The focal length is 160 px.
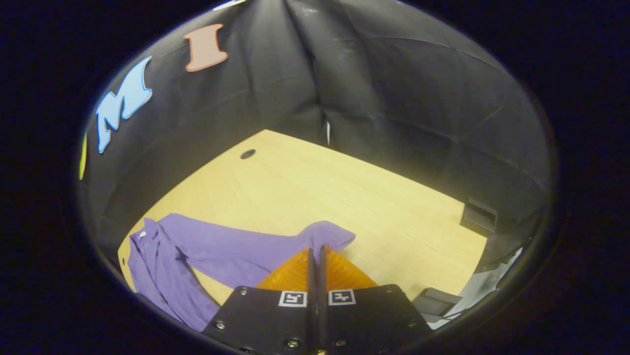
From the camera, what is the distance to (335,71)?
43.9 centimetres

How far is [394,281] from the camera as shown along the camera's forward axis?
137mm

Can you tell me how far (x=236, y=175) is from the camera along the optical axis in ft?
1.198

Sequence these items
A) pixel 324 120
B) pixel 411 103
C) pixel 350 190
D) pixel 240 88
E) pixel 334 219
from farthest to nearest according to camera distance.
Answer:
pixel 324 120
pixel 240 88
pixel 411 103
pixel 350 190
pixel 334 219

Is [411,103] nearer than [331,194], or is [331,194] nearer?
[331,194]

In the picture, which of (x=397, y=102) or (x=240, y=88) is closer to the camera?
(x=397, y=102)

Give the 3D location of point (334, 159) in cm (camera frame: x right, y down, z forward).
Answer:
(4.0, -5.5, 34.0)

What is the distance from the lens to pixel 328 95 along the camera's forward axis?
54.1 centimetres

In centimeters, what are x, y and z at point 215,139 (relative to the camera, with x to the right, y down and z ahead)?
(-37.2, -17.6, 47.9)

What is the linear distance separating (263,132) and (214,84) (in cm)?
30.4

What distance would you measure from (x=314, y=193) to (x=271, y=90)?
509mm

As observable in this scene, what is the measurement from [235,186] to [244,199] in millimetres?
65

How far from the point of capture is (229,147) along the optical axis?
1.744ft

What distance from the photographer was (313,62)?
459 mm

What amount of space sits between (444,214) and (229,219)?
0.374 meters

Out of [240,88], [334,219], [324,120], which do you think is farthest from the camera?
[324,120]

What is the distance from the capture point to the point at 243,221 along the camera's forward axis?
0.252 m

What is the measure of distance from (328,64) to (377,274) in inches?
26.81

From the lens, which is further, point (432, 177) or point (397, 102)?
point (432, 177)

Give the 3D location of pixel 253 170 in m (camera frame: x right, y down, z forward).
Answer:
(-0.156, -0.031, 0.366)

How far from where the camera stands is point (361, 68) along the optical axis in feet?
1.254

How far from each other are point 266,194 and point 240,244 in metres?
0.122

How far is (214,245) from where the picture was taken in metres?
0.205
